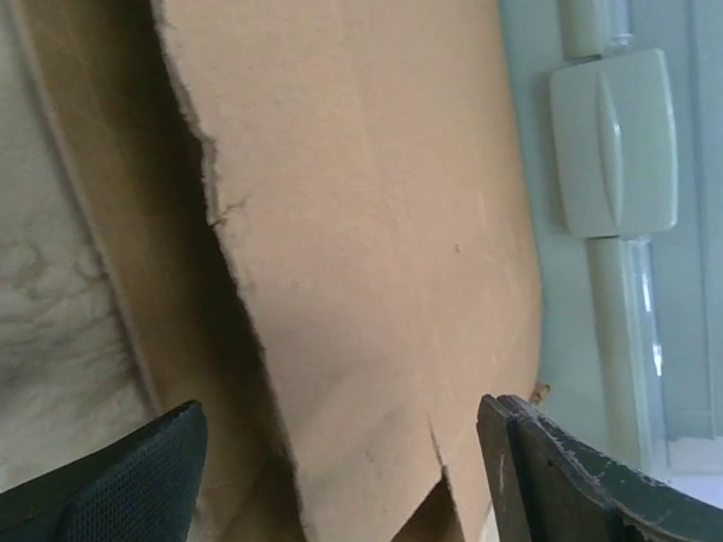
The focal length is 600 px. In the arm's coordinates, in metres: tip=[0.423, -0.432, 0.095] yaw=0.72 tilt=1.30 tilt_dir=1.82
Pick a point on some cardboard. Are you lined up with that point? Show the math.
Cardboard: pixel (329, 70)
Going straight down, the gripper lands at: (323, 405)
Error right in the picture ≈ -0.011 m
Error up in the picture ≈ 0.086 m
Picture right, in the arm's axes = (cos(yaw), sin(yaw)) = (cos(0.72), sin(0.72)) = (0.752, 0.659)
Picture up, in the arm's axes = (-sin(yaw), cos(yaw)) = (-0.659, 0.752)
Move = error right × picture right + error up × picture up = -0.011 × (0.752, 0.659) + 0.086 × (-0.659, 0.752) = (-0.065, 0.057) m
Goal = tip + move = (0.423, -0.432) + (-0.065, 0.057) = (0.358, -0.375) m
Length of the move = √((-0.065)² + 0.057²) = 0.086 m
Lined up (within 0.02 m)? 0.086 ≥ 0.02, so no
